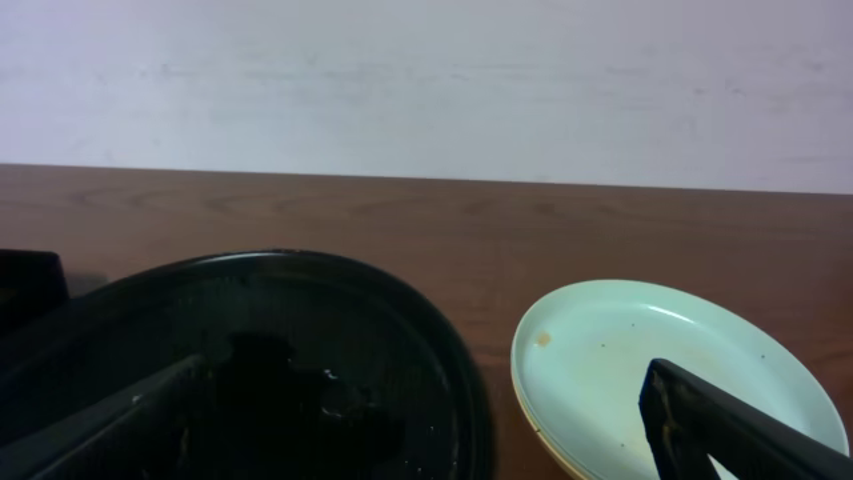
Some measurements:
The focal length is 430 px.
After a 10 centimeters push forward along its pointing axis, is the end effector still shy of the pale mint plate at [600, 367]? yes
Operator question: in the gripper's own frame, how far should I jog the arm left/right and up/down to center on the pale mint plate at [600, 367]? right 12.4 centimeters and down 13.7 centimeters
